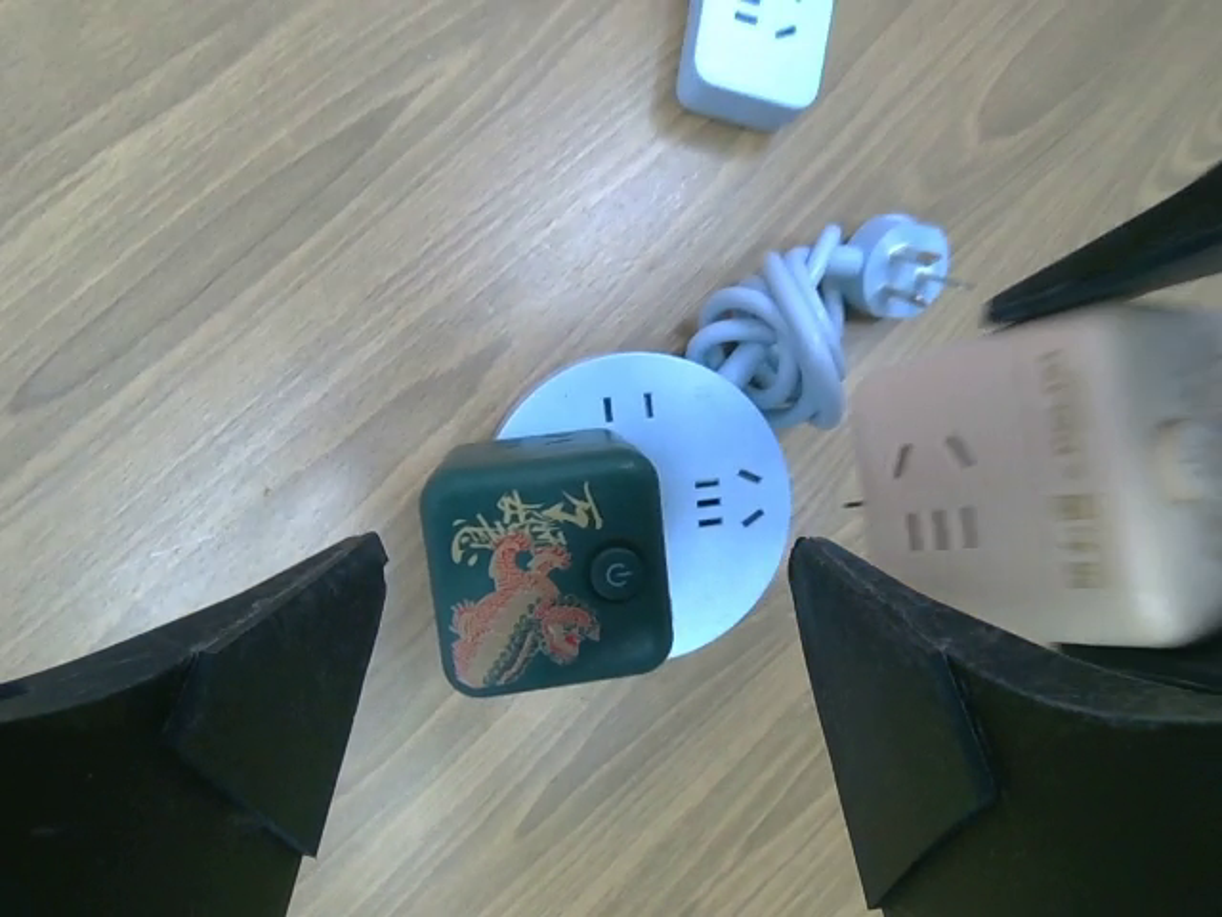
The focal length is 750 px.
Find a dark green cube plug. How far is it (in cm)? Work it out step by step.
Pixel: (545, 545)
Edges: (430, 577), (664, 544)
Size in pixels = √((664 - 430)² + (577 - 544)²) = 236 px
Real size ≈ 5.5 cm
Distance = focal length × real size / size in pixels = 750 × 5.5 / 236 = 17.5 cm
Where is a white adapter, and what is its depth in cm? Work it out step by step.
Pixel: (753, 52)
Edges: (680, 65), (823, 65)
Size in pixels = 823 - 680 = 143 px
Real size ≈ 4.7 cm
Distance = focal length × real size / size in pixels = 750 × 4.7 / 143 = 24.7 cm
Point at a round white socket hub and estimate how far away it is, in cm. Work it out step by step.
Pixel: (711, 444)
Edges: (582, 364), (761, 592)
Size in pixels = √((761 - 582)² + (592 - 364)²) = 290 px
Real size ≈ 9.4 cm
Distance = focal length × real size / size in pixels = 750 × 9.4 / 290 = 24.3 cm
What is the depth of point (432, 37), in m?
0.244
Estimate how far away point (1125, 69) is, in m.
0.301
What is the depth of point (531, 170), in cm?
25.4
